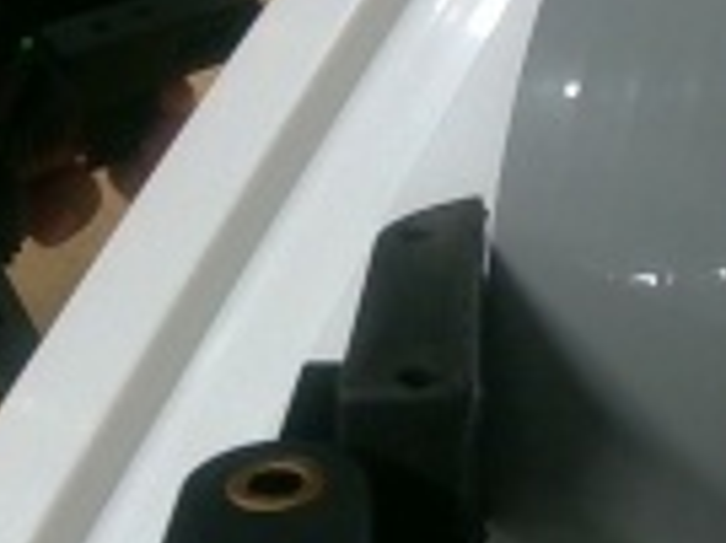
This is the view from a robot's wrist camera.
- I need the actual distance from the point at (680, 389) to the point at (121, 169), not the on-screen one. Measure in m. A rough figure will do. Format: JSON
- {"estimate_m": 0.21}
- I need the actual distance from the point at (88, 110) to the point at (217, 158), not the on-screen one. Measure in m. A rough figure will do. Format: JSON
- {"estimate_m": 0.07}
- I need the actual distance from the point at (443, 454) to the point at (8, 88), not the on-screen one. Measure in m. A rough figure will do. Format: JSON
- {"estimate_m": 0.19}
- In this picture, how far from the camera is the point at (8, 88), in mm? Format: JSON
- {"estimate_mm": 240}
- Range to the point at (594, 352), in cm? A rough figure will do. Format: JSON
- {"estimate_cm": 9}
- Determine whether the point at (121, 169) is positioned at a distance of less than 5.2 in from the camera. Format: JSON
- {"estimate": false}
